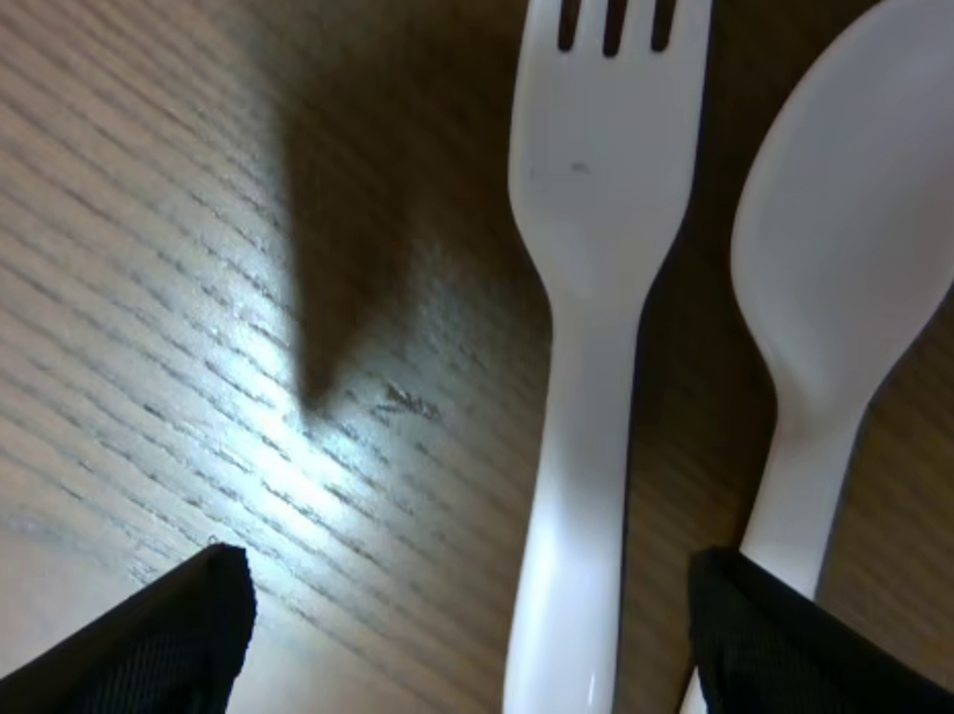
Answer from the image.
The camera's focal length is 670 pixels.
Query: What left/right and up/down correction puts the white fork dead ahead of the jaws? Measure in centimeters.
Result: Right: 2.2 cm, then up: 6.1 cm.
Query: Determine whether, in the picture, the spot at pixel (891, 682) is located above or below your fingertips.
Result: Below.
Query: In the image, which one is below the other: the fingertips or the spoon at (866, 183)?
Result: The fingertips.
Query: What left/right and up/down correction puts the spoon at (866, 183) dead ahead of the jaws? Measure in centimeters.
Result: Right: 6.0 cm, then up: 5.1 cm.
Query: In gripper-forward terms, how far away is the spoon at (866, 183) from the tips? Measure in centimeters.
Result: Roughly 2.7 cm.
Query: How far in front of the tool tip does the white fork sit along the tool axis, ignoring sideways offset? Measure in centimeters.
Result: Roughly 2.9 cm.
